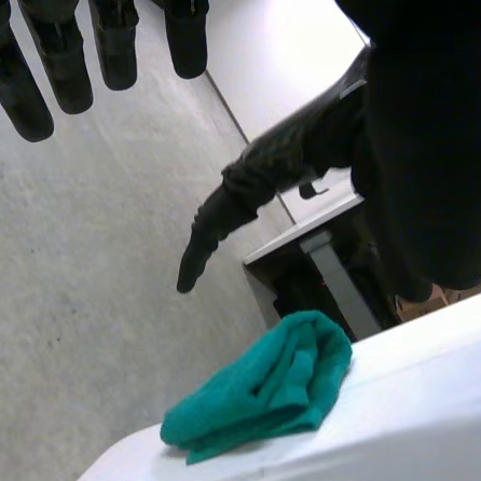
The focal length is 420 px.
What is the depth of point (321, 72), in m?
2.35
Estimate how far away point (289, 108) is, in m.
2.46
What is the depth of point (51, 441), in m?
0.66
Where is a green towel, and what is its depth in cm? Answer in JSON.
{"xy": [279, 389], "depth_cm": 42.7}
